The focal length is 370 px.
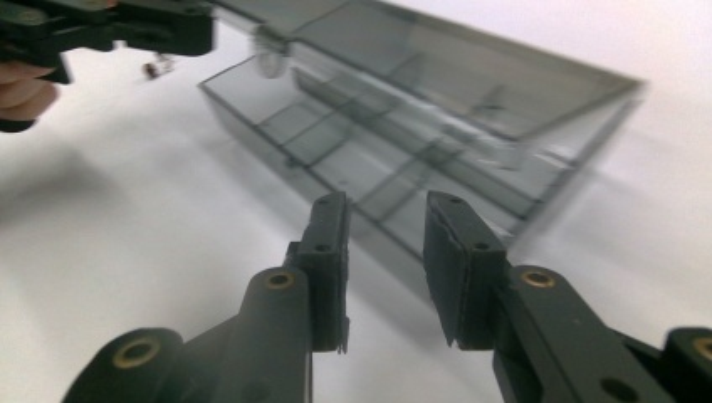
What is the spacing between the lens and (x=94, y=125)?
10.81 inches

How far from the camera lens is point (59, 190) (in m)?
0.234

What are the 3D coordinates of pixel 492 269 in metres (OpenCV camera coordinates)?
(0.027, 0.014, 0.072)

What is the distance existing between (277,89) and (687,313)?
0.785 feet

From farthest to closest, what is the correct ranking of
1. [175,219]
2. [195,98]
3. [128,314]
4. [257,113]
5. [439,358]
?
[195,98] > [257,113] > [175,219] > [128,314] > [439,358]

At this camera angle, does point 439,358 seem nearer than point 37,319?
Yes

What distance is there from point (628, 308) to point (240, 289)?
0.166 meters

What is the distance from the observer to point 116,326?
0.553 ft

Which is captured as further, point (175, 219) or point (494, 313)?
point (175, 219)

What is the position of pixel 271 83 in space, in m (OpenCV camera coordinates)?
(-0.054, -0.076, 0.236)

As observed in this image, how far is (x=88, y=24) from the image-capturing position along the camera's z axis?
14.8 centimetres

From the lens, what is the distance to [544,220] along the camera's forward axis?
17.4 cm

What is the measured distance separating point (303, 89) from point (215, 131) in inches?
2.63

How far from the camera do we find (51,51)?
0.143 metres

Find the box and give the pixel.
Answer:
(420, 126)

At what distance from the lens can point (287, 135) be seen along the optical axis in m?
0.238

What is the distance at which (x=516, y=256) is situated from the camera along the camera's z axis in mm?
164

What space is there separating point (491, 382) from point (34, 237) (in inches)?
9.97
